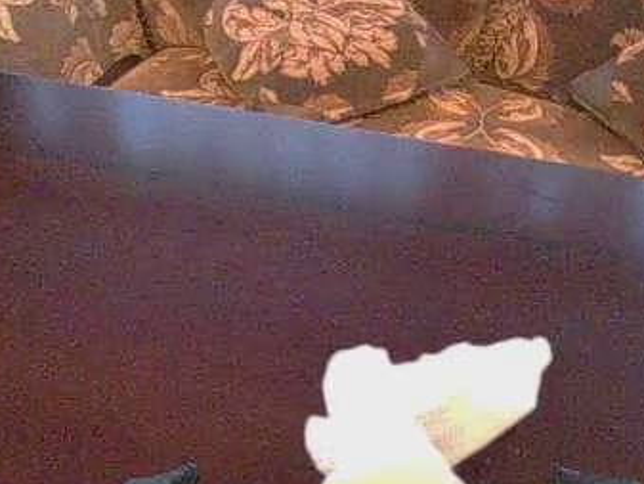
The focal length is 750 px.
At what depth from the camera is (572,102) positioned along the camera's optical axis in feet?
4.042

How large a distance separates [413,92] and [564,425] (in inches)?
39.10

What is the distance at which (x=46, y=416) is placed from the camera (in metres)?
0.248

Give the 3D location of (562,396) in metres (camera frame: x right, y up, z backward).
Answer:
(0.085, -0.055, -0.260)

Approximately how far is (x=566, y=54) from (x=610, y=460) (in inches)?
43.76

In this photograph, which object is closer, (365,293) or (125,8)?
(365,293)

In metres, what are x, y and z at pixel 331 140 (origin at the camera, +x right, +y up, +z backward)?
(0.005, 0.051, -0.392)

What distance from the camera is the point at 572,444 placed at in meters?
0.243

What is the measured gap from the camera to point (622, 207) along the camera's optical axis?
0.354 m

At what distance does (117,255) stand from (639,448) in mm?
215

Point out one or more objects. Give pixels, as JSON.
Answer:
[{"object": "white wad", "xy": [419, 429]}]

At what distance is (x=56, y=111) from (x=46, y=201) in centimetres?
8.2

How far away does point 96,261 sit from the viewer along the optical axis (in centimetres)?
31.3

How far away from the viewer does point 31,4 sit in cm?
118.4

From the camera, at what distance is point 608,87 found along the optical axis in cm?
115.0

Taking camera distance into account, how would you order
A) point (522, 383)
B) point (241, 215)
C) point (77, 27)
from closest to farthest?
point (522, 383) → point (241, 215) → point (77, 27)

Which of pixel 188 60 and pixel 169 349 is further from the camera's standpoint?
pixel 188 60

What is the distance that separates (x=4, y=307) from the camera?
0.289 metres
